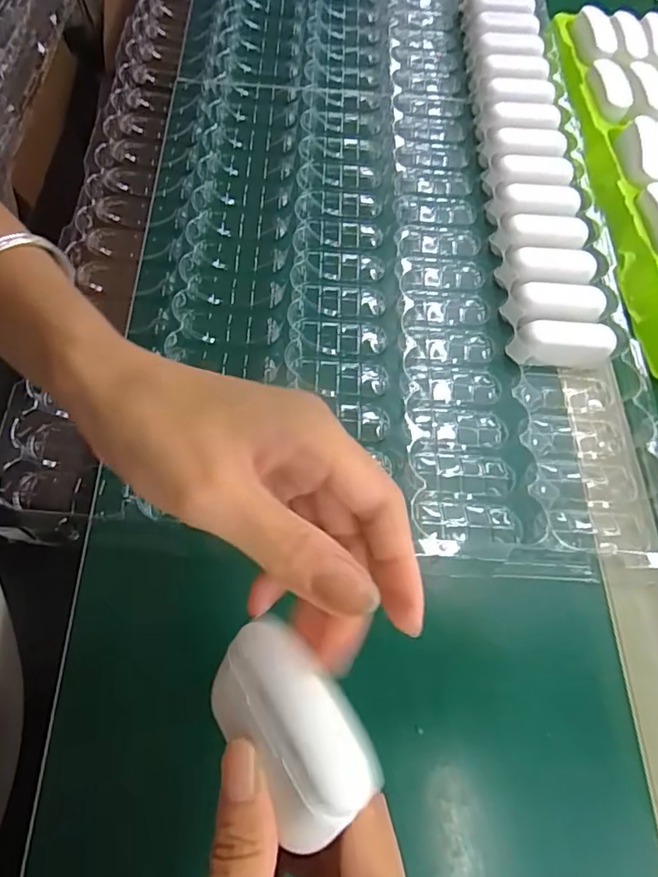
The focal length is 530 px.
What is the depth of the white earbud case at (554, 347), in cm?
35.3
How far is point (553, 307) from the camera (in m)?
0.358
